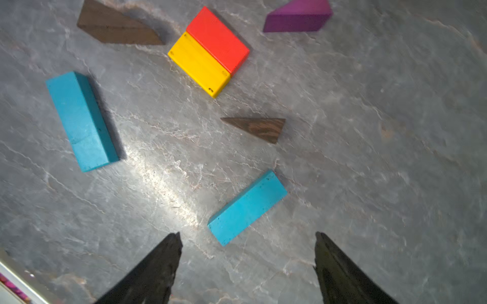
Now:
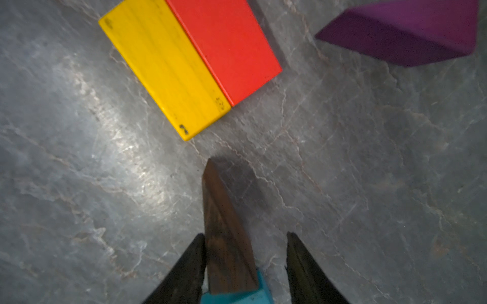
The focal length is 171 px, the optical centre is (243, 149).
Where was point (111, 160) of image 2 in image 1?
[178, 121]
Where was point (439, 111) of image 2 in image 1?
[347, 48]
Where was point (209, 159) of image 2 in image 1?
[226, 108]
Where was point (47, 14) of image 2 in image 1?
[142, 60]
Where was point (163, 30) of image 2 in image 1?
[193, 49]
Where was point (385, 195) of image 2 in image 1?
[333, 105]
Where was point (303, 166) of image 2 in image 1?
[278, 99]
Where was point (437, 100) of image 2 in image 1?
[343, 43]
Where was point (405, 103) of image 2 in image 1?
[325, 49]
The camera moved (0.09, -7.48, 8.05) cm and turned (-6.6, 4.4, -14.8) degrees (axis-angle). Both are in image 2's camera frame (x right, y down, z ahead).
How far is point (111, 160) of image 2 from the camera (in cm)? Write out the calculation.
Match in image 1: (178, 121)
Lens distortion: small
Corrected for the turn = (178, 121) rotated by (6.6, -4.4, 14.8) degrees = (173, 81)
Shift in y = 81 − 160 = -79 px
Pixels from centre = 81 − 149 = -68 px
Depth = (focal length × move down − pixels from centre × move ahead) ÷ shift = (171 × (-7.48) − (-68) × 8.05) ÷ (-79) = (-1279.08 − (-547.4)) ÷ (-79) = -731.68 ÷ (-79) = 9.3 cm
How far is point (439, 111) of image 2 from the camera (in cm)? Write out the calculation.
Match in image 1: (347, 48)
Lens distortion: small, but non-square pixels can throw off triangulation
Depth ≈ 11.3 cm
